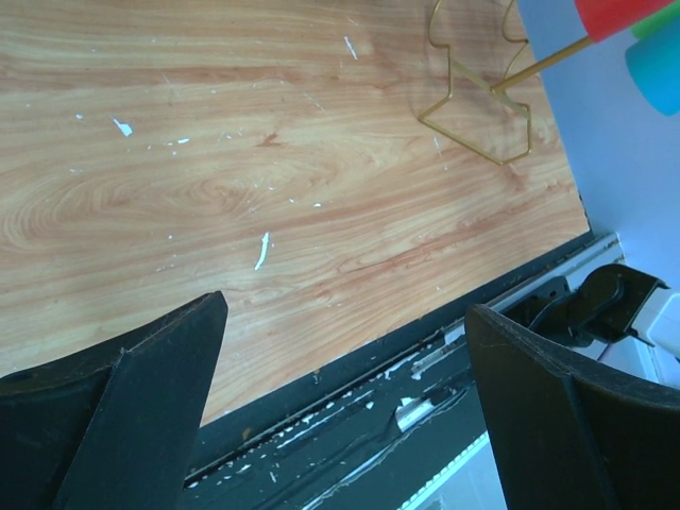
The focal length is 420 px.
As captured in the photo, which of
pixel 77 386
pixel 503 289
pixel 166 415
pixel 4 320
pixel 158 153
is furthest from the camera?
pixel 503 289

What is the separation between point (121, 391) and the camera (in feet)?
0.272

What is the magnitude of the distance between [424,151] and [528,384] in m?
0.411

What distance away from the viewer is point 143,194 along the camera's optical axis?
30.4cm

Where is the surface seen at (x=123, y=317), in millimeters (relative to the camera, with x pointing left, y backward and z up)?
(153, -283, -40)

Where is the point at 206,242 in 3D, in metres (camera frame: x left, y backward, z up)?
(0.109, -0.323, 0.012)

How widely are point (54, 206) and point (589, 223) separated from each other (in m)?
0.774

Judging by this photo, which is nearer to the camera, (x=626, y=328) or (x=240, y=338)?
(x=240, y=338)

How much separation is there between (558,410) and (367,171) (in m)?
0.361

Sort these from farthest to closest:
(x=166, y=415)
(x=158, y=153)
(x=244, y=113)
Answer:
(x=244, y=113), (x=158, y=153), (x=166, y=415)

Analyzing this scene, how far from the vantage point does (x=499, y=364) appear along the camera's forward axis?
0.117m

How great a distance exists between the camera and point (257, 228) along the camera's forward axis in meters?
0.348

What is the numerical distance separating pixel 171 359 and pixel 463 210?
441 millimetres

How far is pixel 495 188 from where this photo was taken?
541 mm

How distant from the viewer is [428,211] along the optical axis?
0.464 metres

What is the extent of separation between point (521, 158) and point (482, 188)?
0.110 meters

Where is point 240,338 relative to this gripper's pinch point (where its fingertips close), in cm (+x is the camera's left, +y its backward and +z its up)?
(8.2, -17.6, -4.4)

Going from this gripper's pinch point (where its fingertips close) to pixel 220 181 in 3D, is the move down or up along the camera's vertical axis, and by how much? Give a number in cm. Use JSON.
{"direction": "up", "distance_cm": 8.2}

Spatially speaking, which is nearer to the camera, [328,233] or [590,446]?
[590,446]

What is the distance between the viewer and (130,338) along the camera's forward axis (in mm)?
101

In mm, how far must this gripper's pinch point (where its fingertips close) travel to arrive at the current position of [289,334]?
209

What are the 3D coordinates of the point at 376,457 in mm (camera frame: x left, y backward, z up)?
(-27, -372, -179)

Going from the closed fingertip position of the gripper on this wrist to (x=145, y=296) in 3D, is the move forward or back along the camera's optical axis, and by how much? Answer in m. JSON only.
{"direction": "forward", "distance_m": 0.143}

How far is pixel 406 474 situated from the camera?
38.6 cm

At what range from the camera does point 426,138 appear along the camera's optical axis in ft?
1.587

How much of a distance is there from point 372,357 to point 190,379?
0.296 meters

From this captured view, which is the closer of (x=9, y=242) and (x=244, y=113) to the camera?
(x=9, y=242)
